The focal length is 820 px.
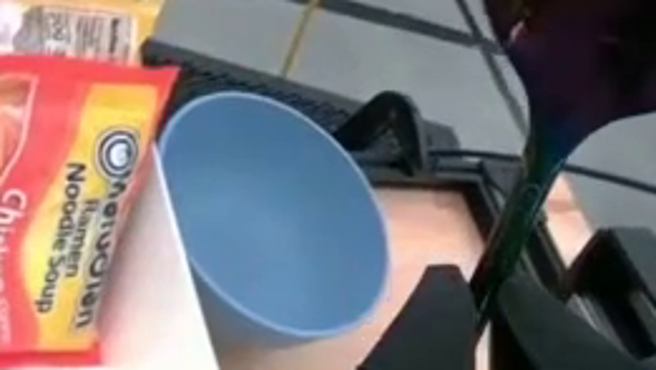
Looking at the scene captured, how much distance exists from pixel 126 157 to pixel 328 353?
204 millimetres

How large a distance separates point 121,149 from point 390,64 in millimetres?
2072

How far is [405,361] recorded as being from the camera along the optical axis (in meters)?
0.08

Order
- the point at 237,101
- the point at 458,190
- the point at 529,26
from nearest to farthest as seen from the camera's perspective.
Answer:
the point at 529,26
the point at 237,101
the point at 458,190

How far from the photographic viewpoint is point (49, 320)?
0.37 metres

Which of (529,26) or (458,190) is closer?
(529,26)

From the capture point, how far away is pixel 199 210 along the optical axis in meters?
0.47

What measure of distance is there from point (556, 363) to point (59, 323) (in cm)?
33.2

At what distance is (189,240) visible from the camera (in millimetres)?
465

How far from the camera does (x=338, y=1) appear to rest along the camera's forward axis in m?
2.40

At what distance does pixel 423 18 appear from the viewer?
2661 millimetres

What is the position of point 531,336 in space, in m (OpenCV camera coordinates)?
(0.021, 0.015, 0.082)

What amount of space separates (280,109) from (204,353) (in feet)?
0.59

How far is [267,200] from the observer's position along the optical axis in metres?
0.49

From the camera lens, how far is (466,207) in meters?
0.68

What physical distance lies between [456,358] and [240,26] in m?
2.02

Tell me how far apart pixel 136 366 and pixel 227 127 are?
0.488ft

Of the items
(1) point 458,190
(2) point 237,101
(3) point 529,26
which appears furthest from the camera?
(1) point 458,190

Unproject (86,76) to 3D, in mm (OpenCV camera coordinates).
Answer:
(-99, -45, 343)

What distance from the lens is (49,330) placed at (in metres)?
0.37

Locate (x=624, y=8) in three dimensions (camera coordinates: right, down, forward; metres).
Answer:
(0.034, -0.020, 0.089)

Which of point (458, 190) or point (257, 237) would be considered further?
point (458, 190)
